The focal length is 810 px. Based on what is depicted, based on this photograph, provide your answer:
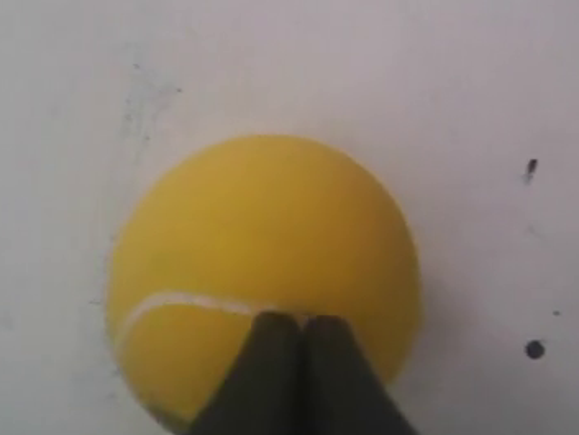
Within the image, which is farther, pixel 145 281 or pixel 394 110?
pixel 394 110

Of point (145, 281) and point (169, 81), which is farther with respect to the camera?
point (169, 81)

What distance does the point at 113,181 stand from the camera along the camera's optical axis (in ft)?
0.605

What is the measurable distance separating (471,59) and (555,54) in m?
0.019

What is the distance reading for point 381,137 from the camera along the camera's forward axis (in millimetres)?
185

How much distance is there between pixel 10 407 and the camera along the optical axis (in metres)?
0.190

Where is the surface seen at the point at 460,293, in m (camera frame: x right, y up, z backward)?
(0.040, -0.017, -0.189)

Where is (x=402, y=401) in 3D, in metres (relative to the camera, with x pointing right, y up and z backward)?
(0.026, -0.043, -0.192)

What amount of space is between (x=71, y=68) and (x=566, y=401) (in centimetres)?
13.7

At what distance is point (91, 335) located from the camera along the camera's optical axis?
188 mm

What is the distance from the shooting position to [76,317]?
18.8 cm

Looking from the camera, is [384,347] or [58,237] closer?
[384,347]

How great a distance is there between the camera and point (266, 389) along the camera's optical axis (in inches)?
3.70

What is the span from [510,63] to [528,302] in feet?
0.183

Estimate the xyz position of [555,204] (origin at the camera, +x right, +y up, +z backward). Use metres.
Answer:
(0.062, 0.003, -0.187)

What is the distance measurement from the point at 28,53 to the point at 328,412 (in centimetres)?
12.5

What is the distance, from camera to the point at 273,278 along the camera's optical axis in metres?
0.130

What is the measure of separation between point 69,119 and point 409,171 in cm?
7.8

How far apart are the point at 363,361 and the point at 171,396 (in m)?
0.044

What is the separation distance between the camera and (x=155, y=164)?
0.184 metres

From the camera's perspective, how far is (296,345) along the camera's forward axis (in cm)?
10.6
